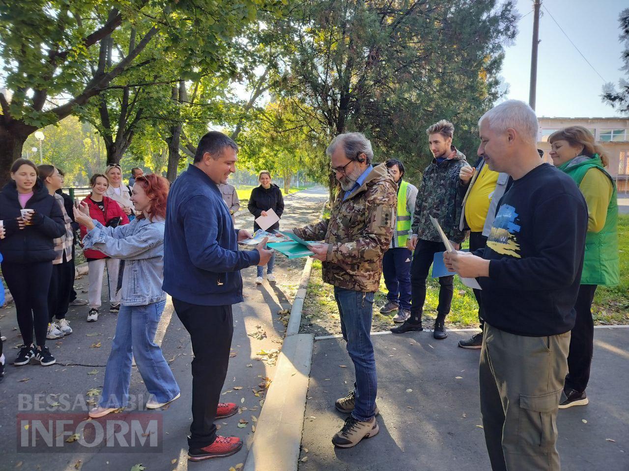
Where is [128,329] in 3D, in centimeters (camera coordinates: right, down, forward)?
(-159, 80, 340)

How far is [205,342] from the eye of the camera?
8.76ft

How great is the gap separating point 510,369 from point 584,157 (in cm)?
217

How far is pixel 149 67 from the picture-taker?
462 inches

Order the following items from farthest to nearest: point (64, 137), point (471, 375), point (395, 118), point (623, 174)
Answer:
point (64, 137) → point (623, 174) → point (395, 118) → point (471, 375)

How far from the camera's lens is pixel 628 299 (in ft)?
21.2

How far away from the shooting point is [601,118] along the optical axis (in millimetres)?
48156

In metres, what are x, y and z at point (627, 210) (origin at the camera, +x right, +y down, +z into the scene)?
(17.25, -1.40, 21.94)

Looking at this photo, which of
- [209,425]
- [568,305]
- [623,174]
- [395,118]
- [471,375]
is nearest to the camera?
[568,305]

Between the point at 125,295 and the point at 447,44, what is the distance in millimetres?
12140

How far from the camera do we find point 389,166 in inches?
219

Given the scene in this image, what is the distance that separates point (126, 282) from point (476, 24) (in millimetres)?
12735

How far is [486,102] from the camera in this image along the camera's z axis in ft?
41.9

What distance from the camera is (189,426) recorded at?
3.26 m

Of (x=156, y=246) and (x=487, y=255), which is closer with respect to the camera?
(x=487, y=255)

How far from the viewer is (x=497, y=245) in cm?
193

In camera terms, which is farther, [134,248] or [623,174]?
[623,174]

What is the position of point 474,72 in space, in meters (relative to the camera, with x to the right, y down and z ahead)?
(4.95, -5.05, 12.30)

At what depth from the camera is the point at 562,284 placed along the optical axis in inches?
67.4

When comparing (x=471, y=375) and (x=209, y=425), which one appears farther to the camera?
(x=471, y=375)

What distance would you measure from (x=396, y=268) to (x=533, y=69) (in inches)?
406

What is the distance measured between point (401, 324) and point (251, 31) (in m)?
9.98

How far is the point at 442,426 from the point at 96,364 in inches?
144
